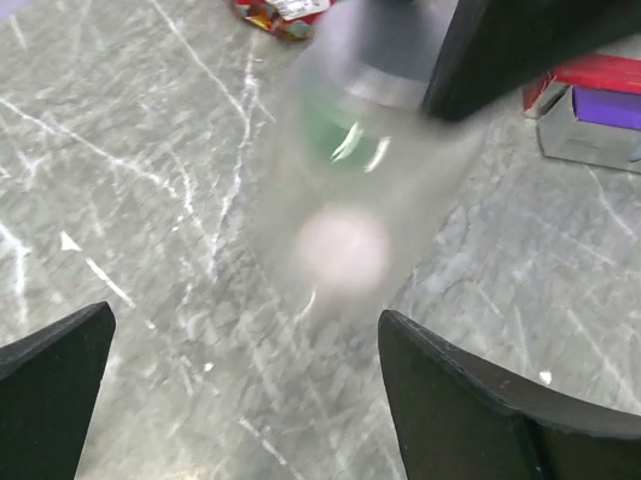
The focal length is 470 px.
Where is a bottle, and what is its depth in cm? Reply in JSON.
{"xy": [359, 186], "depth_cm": 15.4}
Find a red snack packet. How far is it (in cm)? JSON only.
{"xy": [281, 1], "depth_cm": 43.8}
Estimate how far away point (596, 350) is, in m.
0.34
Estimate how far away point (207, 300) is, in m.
0.37
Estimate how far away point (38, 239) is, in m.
0.40
